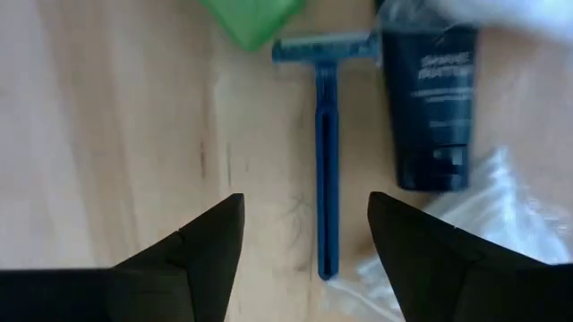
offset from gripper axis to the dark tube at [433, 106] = 5 cm to the right / 4 cm up
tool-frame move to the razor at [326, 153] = 1 cm to the right / 1 cm up / 3 cm forward
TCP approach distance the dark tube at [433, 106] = 2 cm
